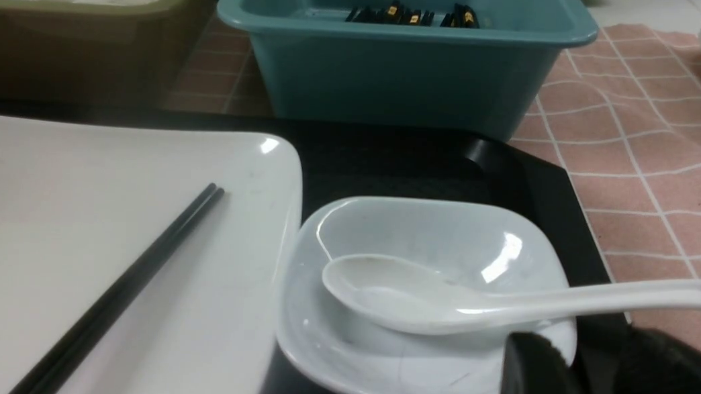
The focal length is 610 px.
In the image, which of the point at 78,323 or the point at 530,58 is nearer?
the point at 78,323

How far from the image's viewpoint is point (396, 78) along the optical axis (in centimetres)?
39.5

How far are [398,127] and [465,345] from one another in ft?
0.60

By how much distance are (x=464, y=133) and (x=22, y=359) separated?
286 mm

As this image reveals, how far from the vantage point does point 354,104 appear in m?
0.41

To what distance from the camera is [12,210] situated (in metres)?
0.34

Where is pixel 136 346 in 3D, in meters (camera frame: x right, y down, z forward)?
(-0.097, 0.068, 0.277)

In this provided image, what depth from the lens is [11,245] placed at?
323 millimetres

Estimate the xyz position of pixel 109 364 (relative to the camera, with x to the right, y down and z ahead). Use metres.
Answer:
(-0.106, 0.074, 0.268)

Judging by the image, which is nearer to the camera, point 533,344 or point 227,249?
point 533,344

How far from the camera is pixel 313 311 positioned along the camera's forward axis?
277 mm

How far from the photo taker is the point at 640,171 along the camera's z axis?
42.1cm

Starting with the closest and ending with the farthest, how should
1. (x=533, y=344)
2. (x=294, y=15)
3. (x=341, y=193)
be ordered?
(x=533, y=344), (x=341, y=193), (x=294, y=15)

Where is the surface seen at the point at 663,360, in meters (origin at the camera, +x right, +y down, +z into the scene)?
(0.049, 0.025, 0.093)

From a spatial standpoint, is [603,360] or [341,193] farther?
[341,193]

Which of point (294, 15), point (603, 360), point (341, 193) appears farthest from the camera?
point (294, 15)

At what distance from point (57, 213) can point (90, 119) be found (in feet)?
0.33

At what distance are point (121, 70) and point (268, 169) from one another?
12.5 centimetres

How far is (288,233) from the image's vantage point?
32.5 centimetres

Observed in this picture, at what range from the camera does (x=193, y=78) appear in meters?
0.47

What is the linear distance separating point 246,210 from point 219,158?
0.05 m

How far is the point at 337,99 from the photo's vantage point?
41.2cm

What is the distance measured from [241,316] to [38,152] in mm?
182
